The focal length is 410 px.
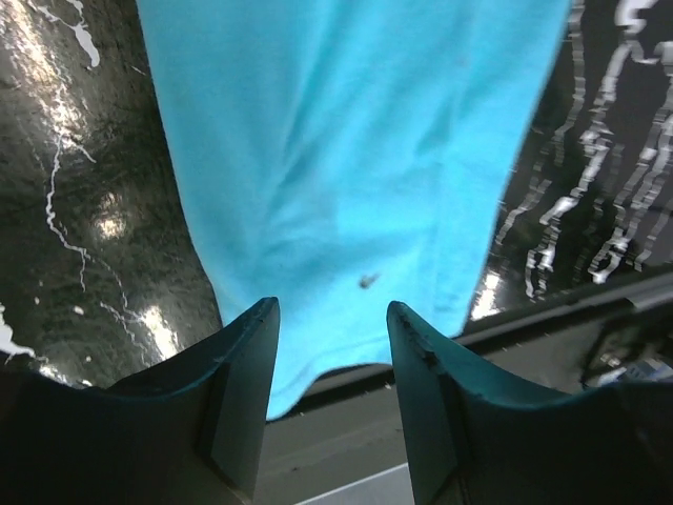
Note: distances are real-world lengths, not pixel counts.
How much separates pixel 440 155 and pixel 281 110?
0.073 m

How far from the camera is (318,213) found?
17.4 cm

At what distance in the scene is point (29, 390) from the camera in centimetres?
3.4

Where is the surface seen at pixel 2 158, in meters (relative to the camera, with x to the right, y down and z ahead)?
(-0.109, -0.032, 0.131)

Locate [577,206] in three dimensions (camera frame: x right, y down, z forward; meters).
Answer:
(0.142, -0.029, 0.241)

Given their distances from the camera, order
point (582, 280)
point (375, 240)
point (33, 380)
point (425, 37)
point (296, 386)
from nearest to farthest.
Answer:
1. point (33, 380)
2. point (425, 37)
3. point (375, 240)
4. point (296, 386)
5. point (582, 280)

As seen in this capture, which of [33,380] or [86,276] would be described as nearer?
[33,380]

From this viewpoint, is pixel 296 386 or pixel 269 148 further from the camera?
pixel 296 386

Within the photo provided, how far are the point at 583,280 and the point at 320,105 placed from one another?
0.241m

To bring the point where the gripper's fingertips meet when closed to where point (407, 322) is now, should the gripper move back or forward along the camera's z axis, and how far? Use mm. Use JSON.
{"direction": "back", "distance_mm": 31}

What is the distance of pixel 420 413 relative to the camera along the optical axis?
97mm

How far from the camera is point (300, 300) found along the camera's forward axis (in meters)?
0.192

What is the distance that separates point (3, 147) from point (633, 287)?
39.6cm

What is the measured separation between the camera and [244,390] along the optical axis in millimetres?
96

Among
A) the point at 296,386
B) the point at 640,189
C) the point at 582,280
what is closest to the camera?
the point at 296,386

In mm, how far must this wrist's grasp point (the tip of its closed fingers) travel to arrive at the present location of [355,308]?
64

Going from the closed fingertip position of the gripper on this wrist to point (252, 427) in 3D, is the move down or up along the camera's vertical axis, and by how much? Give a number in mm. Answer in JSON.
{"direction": "down", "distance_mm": 25}

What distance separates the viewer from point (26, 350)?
0.575 feet

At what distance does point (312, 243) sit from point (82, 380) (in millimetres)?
127

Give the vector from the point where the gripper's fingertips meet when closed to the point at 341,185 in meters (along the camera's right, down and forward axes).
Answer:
(0.003, -0.049, 0.021)

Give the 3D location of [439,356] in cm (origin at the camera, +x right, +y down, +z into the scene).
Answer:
(2.3, 2.2, 9.2)

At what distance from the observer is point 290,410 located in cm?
26.5

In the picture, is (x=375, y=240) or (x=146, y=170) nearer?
(x=146, y=170)

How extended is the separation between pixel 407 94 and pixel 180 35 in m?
0.082

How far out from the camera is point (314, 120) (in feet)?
0.496

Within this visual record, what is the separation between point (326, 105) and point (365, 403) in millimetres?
209

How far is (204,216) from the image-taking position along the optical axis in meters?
0.157
